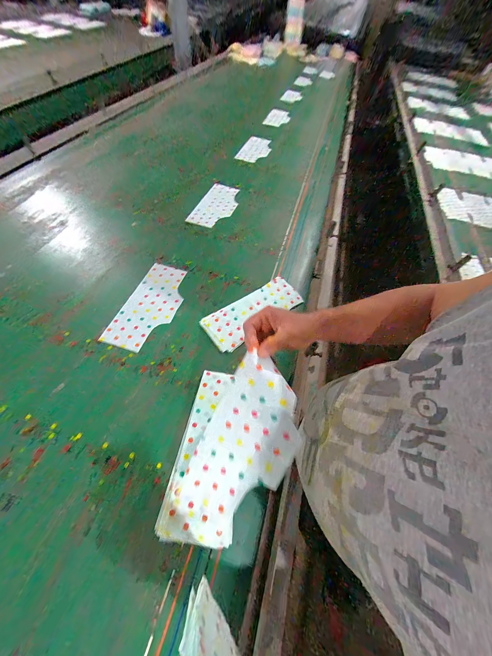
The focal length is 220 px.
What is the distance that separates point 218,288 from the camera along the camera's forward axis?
681 millimetres

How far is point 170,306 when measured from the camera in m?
0.624

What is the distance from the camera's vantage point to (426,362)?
0.819 ft

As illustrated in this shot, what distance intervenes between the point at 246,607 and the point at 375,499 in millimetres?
295

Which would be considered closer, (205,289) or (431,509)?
(431,509)

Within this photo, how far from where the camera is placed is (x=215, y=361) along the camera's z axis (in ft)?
1.819

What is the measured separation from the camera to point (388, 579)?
0.210 m

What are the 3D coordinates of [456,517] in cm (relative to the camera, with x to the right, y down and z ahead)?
(16.4, 14.8, 17.5)

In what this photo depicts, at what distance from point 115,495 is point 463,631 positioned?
0.460 m

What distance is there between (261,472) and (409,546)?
190 millimetres

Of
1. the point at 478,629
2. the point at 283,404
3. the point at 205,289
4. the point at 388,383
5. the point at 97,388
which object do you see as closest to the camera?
the point at 478,629

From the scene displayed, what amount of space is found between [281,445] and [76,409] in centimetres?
41.4

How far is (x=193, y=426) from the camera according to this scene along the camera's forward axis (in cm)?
46.0

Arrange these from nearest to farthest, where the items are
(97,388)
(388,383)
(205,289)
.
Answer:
1. (388,383)
2. (97,388)
3. (205,289)

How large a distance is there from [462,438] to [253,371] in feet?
0.775

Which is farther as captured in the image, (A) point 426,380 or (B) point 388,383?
(B) point 388,383

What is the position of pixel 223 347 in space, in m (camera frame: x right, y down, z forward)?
(-0.058, 0.050, 0.568)

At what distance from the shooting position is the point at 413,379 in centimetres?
25.3

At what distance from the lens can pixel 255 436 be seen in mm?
354

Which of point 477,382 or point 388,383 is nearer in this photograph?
point 477,382

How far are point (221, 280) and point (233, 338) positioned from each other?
20.6 centimetres

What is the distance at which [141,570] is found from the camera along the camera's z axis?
34.6cm

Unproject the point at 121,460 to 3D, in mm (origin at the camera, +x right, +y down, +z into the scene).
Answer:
(-238, 254, 430)
